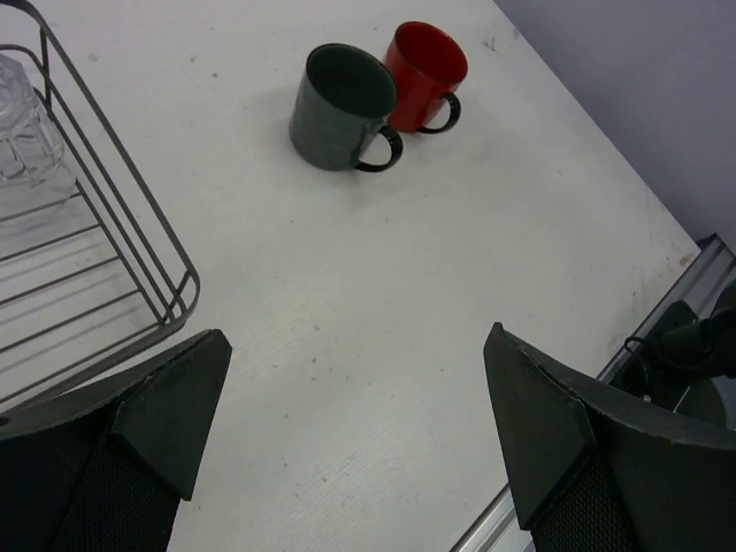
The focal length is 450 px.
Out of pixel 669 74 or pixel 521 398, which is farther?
pixel 669 74

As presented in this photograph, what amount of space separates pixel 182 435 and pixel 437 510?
1.019 feet

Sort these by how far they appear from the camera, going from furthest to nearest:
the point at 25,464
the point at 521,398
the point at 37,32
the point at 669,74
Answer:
the point at 669,74
the point at 37,32
the point at 521,398
the point at 25,464

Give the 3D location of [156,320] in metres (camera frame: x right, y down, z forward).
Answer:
(-0.168, 0.031, 0.342)

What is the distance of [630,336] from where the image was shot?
1.749 ft

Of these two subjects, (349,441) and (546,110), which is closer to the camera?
(349,441)

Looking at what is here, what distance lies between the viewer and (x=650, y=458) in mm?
60

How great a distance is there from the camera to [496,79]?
0.655 metres

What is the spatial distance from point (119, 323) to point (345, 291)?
185 millimetres

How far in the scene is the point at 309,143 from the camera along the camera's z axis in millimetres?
438

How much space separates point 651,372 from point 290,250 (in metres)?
0.428

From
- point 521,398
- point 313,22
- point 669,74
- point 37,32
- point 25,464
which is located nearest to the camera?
point 25,464

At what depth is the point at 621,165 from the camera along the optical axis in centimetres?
69.5

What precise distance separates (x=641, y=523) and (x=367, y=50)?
1.983 feet

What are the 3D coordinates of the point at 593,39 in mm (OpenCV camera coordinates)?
(348, -382, 705)

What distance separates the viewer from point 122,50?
1.410 ft

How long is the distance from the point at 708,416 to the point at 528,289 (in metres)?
0.271

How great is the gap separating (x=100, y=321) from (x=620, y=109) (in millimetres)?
783

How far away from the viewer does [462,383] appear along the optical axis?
0.424 meters

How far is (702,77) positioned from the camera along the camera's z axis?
0.631m

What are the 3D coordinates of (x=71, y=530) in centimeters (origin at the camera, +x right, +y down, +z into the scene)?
(-5.1, 4.2, 7.4)

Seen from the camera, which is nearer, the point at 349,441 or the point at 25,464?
the point at 25,464

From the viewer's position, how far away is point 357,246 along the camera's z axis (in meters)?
0.441
